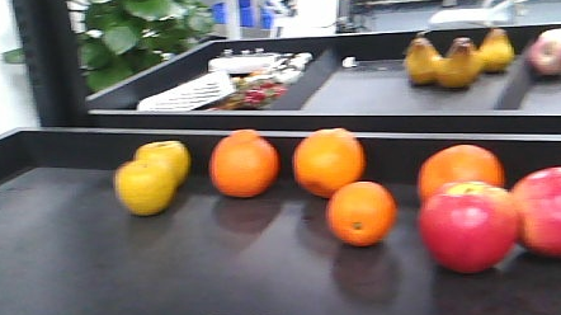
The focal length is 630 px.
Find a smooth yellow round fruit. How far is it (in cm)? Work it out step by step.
Pixel: (145, 184)
Edge pixels: (114, 187), (175, 187)
Size in pixels = 175 - 114 = 61 px
True size ≈ 8.7 cm
Distance from the camera = focal length × true size / size in pixels = 630 × 8.7 / 61 = 89.9 cm
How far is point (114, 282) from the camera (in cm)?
73.1
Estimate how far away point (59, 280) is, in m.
0.751
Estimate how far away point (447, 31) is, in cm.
157.3
